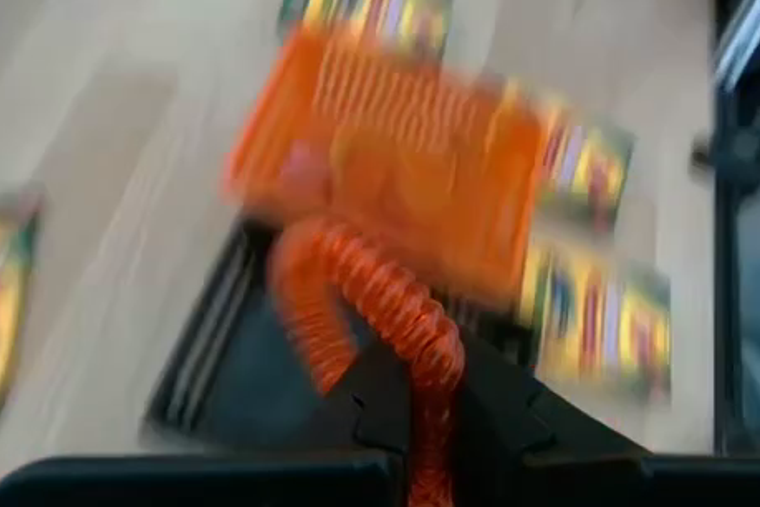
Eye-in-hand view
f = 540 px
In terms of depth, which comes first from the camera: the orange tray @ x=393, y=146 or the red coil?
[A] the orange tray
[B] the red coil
[B]

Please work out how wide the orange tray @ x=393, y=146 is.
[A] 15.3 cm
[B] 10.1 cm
[B]

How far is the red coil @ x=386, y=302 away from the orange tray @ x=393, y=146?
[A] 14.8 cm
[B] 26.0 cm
[B]

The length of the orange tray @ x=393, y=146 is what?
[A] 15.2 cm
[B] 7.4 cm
[A]

